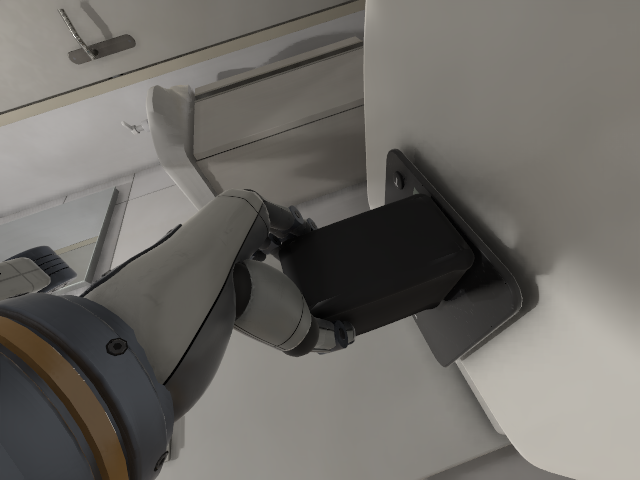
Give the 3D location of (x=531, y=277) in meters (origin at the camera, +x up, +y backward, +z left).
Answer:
(-0.022, -0.148, -0.124)

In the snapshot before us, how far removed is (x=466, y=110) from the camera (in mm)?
153

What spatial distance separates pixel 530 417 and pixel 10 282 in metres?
0.65

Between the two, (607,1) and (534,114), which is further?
(534,114)

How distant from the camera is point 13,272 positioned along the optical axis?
39.0 cm

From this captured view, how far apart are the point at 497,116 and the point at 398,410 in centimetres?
39.5

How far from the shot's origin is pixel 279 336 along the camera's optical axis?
10.7cm

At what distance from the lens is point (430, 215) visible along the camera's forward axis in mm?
176

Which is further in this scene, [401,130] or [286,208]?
[401,130]

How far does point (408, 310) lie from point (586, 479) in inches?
5.71

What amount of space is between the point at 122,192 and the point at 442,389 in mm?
1249

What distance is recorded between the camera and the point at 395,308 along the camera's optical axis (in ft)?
0.62

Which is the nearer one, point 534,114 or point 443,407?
point 534,114

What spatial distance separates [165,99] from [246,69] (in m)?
0.40

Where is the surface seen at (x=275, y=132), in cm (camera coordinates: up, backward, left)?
(25.9, -61.1, 10.7)

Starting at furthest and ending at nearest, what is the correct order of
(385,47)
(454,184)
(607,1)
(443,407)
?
(443,407) > (385,47) > (454,184) > (607,1)

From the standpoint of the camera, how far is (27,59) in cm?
76.0

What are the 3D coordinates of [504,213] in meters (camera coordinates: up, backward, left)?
(0.016, -0.151, -0.110)

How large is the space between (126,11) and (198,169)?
22.90 inches

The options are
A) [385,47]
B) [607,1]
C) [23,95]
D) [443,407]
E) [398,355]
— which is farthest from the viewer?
[23,95]

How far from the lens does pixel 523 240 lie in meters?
0.14

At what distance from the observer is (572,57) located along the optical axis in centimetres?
9.4

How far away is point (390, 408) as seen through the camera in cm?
37.5
